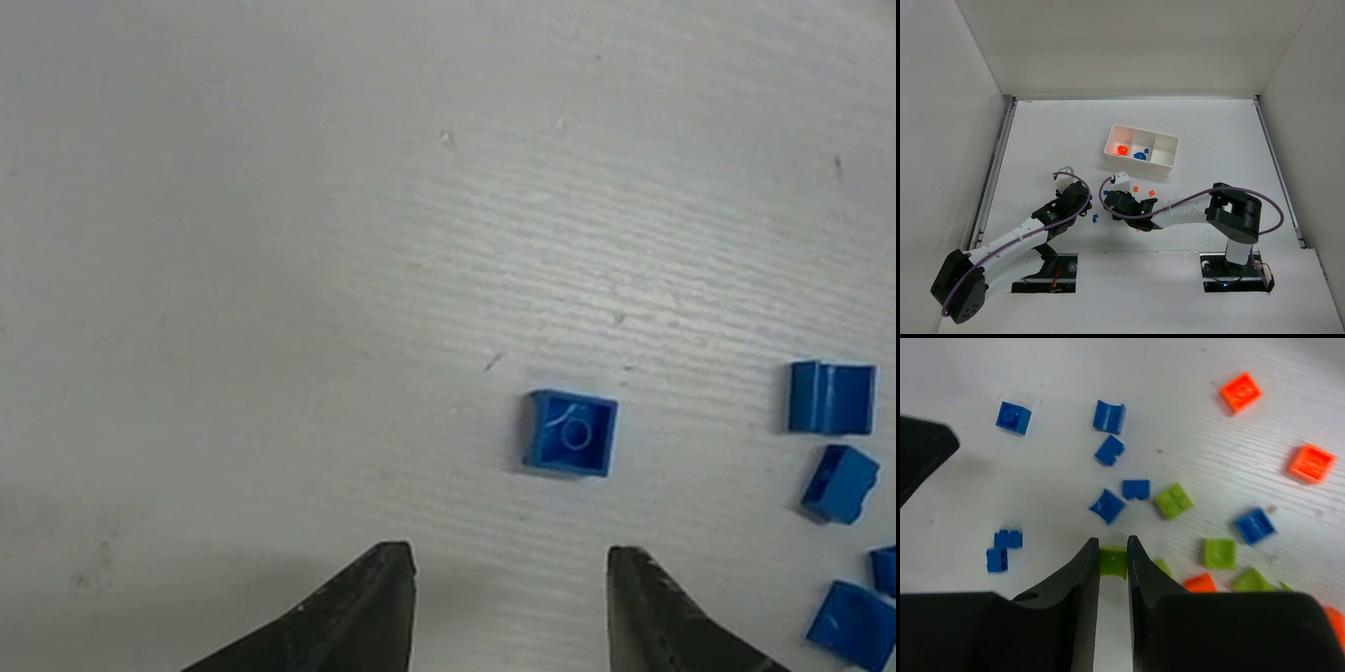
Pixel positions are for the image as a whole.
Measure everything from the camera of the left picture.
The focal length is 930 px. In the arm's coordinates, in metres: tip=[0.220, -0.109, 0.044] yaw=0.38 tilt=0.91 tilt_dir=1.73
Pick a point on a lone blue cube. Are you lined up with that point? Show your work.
Lone blue cube: pixel (571, 434)
Where the gripper would land if lowered vertically: (473, 540)
Offset right in the image ≈ 0.019 m
Offset up in the image ≈ 0.021 m
Image right, in the arm's axes = (cos(yaw), sin(yaw)) = (cos(0.38), sin(0.38)) = (0.929, 0.371)
Image up, in the arm's axes = (-sin(yaw), cos(yaw)) = (-0.371, 0.929)
Move = offset right × image right + offset up × image up = 0.019 × (0.929, 0.371) + 0.021 × (-0.371, 0.929) = (0.010, 0.027) m
Goal = tip + move = (0.220, -0.109) + (0.010, 0.027) = (0.230, -0.082) m
Length of the move = √(0.010² + 0.027²) = 0.029 m
Lined up (within 0.02 m)? 0.029 ≥ 0.02, so no
